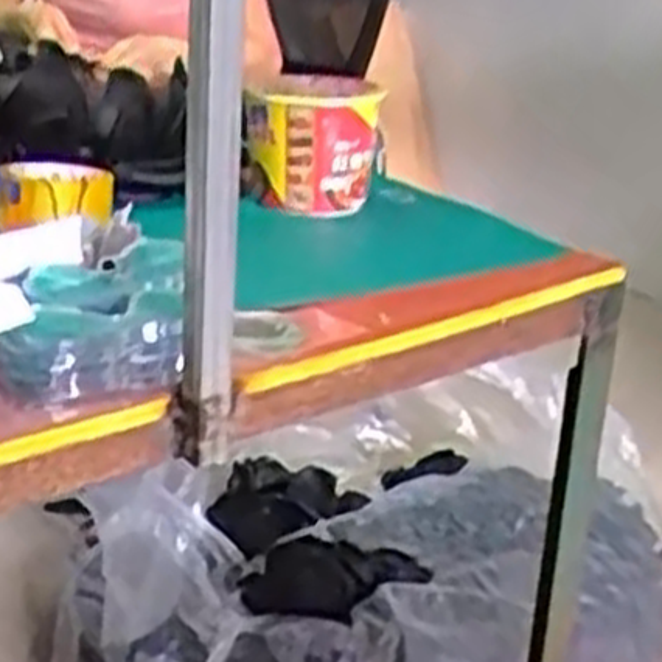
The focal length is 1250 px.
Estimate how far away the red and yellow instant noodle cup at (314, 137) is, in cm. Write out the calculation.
Opposite edges: (247, 142), (378, 142)
True span ≈ 12.0 cm
Apparent span = 378 - 247 = 131 px
Distance = focal length · true span / apparent span = 1250 · 12.0 / 131 = 114.5 cm
